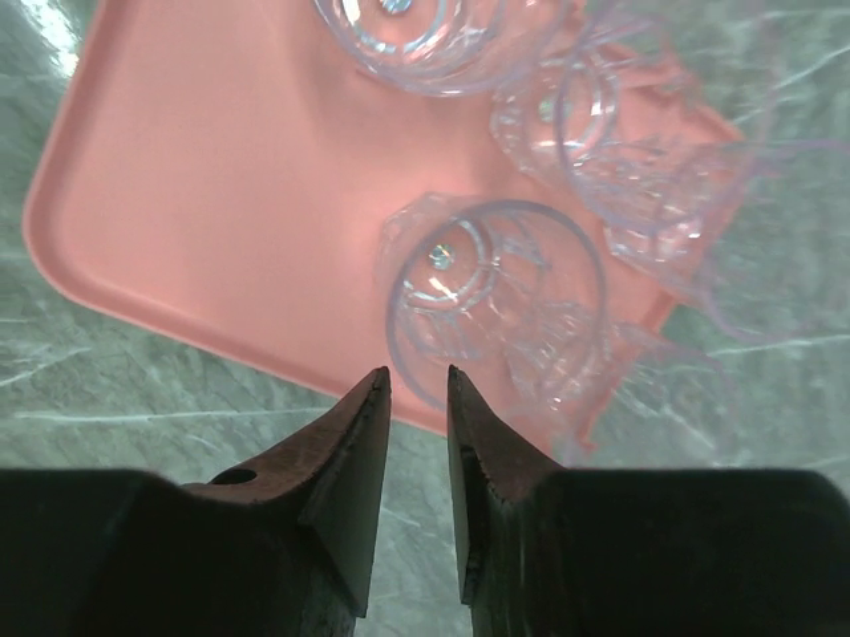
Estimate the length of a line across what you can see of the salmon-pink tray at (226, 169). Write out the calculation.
Physical span ≈ 14.6 cm
Edges: (261, 367), (368, 78)
Span in the image = √((368 - 261)² + (367 - 78)²) = 308 px
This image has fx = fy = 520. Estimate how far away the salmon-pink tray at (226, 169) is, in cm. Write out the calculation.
Depth = focal length · physical span / span in the image = 520 · 14.6 / 308 = 24.6 cm
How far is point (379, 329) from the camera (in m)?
0.275
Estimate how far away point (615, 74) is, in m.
0.258
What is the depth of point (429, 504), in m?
0.329
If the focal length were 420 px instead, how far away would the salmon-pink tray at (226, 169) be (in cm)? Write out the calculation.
Depth = focal length · physical span / span in the image = 420 · 14.6 / 308 = 19.9 cm
